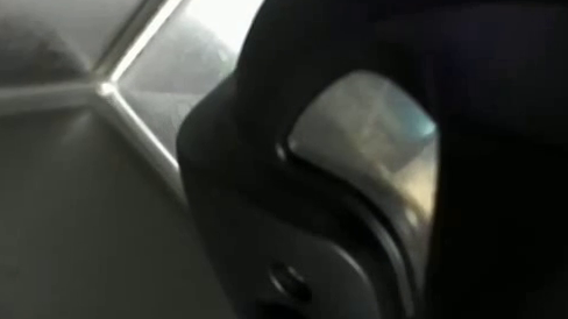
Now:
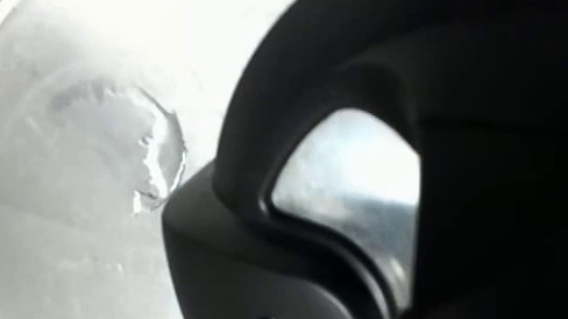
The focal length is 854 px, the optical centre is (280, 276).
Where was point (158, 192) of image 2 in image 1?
hidden
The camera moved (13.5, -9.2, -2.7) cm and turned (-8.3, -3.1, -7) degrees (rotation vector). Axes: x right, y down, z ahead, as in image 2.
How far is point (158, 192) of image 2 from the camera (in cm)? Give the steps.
Same point in image 1: hidden, so can't triangulate
Depth: about 31.8 cm
